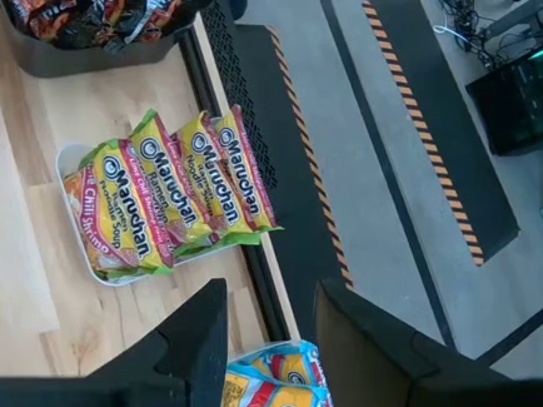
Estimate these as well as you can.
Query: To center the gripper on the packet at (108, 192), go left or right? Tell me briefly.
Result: Left, as far as I can tell.
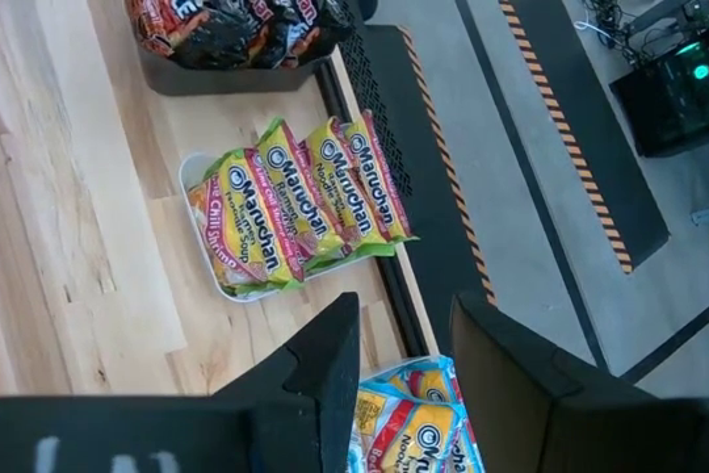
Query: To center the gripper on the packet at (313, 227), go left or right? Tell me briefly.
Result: Left, as far as I can tell.
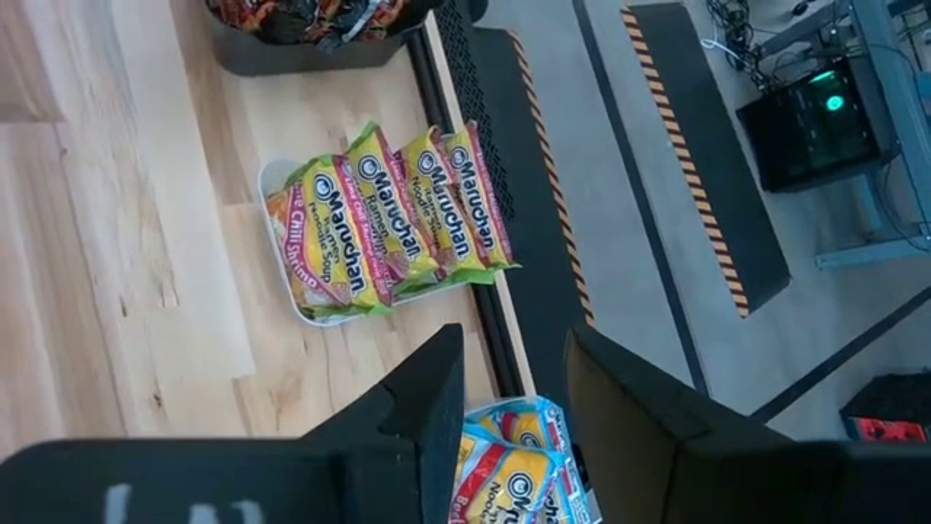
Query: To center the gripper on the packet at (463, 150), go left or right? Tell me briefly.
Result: Left, as far as I can tell.
